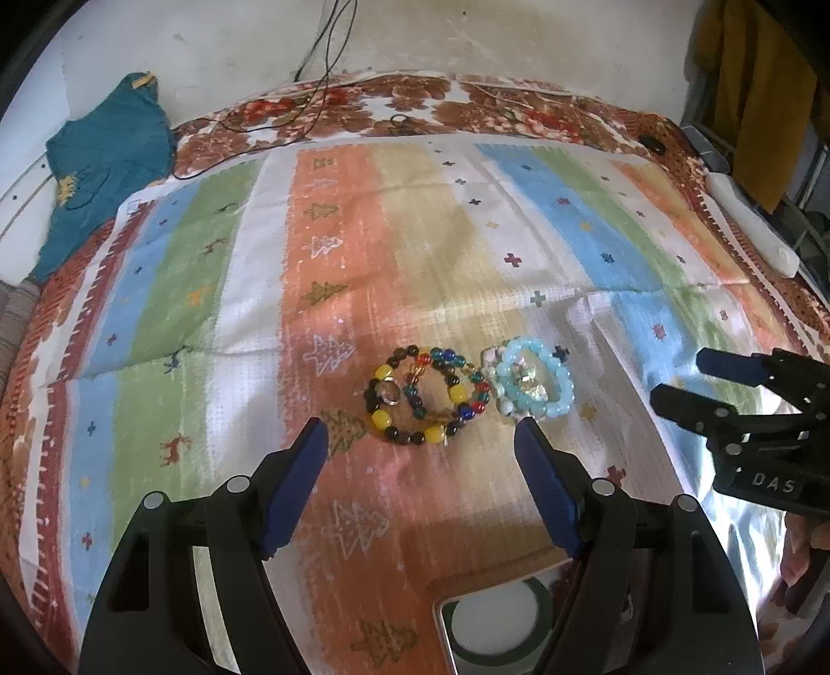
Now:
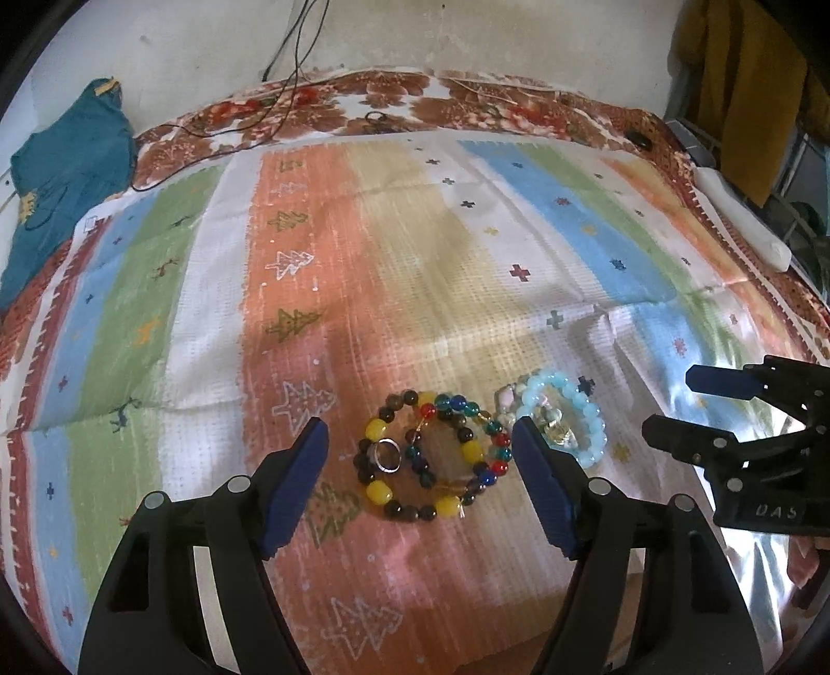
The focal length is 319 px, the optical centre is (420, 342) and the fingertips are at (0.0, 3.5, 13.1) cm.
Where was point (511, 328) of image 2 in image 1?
[499, 303]
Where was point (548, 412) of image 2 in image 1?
[524, 369]
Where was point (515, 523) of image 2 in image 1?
[490, 455]
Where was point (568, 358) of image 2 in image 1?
[547, 330]
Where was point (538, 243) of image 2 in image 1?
[533, 236]
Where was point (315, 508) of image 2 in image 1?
[330, 430]
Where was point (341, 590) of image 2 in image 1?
[342, 495]
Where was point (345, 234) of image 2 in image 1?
[369, 224]
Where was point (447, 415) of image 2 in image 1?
[440, 364]
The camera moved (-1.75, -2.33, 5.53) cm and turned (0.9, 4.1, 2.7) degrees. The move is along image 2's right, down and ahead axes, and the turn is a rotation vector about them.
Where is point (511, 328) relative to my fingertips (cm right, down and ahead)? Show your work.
In image 1: (499, 303)
Lens distortion: small
With the camera's turn undone = (499, 303) rotated by (-0.9, -4.1, -2.7) degrees = (473, 306)
Parallax in x = 473 - 511 = -38 px
Pixels from centre = 473 - 420 = 53 px
Depth = (focal length * move right - pixels from centre * move ahead) / parallax = (319 * (-1.75) - 53 * 5.53) / (-38) = (-558.25 - 293.09) / (-38) = -851.34 / (-38) = 22.4 cm
Right of the camera: about 6.6 cm
Down from the camera: about -1.0 cm
From the fingertips = (right, down, depth) - fingertips = (6.6, -1.0, 22.4) - (0.0, 3.5, 13.1) = (6.6, -4.5, 9.3) cm
Between the fingers? no
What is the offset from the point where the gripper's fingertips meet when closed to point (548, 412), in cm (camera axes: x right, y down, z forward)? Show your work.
In image 1: (524, 369)
Lens distortion: too large to triangulate
Depth by eye: about 19.4 cm
Right of the camera: about 8.4 cm
Down from the camera: about 4.6 cm
From the fingertips = (right, down, depth) - fingertips = (8.4, 4.6, 19.4) - (0.0, 3.5, 13.1) = (8.4, 1.1, 6.3) cm
Between the fingers? no
